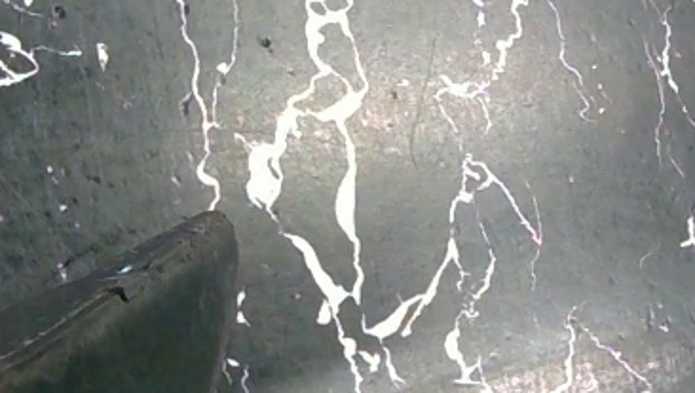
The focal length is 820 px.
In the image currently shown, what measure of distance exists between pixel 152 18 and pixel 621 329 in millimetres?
195

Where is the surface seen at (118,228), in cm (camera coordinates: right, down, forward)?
(-6.9, 0.9, 27.3)

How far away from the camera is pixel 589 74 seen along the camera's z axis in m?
0.30

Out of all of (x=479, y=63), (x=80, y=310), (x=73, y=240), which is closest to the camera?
(x=80, y=310)

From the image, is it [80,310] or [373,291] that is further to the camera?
[373,291]

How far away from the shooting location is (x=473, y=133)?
291 millimetres

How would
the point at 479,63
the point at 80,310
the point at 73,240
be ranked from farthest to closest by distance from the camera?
the point at 479,63 → the point at 73,240 → the point at 80,310

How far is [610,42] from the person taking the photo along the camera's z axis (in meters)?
0.30

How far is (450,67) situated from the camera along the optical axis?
291 mm

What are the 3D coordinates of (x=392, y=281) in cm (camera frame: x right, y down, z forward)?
(1.6, 2.9, 28.3)

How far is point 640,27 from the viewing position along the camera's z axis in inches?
11.93

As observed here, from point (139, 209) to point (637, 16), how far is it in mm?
193

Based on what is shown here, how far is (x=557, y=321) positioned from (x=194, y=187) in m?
0.13

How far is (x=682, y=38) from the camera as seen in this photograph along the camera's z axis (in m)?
0.30

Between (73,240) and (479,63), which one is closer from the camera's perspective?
(73,240)

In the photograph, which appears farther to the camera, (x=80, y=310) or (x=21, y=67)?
(x=21, y=67)

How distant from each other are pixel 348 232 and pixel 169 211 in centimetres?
5.7

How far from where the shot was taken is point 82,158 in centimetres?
27.3

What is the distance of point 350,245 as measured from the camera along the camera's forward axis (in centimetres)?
28.2

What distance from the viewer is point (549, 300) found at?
28.9cm

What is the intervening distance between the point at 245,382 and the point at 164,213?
0.195 ft

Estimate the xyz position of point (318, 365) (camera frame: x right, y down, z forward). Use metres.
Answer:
(-0.008, 0.055, 0.277)

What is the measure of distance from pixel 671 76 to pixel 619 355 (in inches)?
4.29
